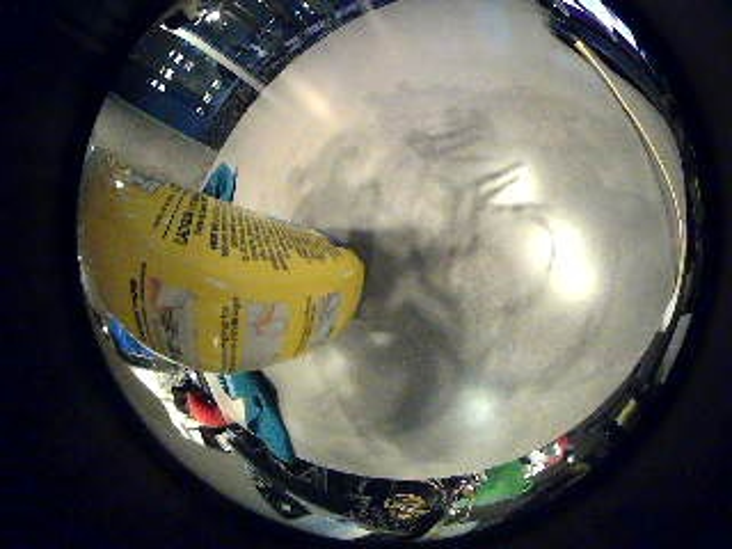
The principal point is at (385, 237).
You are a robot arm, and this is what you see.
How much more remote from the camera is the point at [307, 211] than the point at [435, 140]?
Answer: 3.1 centimeters
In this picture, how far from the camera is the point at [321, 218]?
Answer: 13.2 centimeters
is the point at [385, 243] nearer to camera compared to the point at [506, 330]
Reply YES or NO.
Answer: NO
